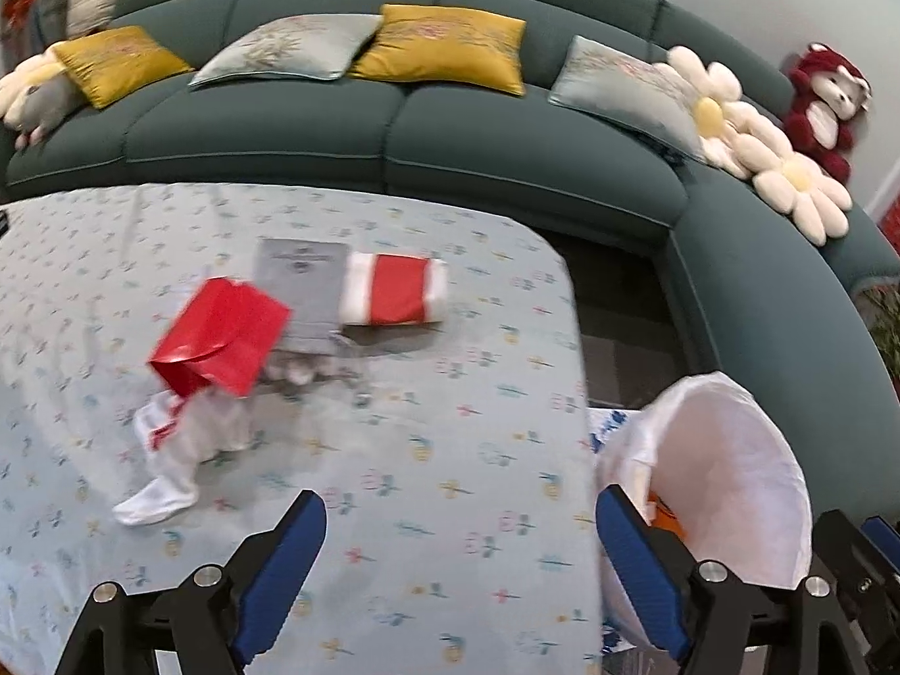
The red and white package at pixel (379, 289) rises 4.0 cm from the table.
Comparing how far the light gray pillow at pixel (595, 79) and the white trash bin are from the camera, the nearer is the white trash bin.
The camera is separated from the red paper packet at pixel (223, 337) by 22.1 cm.
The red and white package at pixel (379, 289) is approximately 8.1 cm in width.
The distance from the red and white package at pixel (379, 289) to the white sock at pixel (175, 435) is 18.8 cm.
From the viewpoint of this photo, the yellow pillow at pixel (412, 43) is 74.9 cm away.
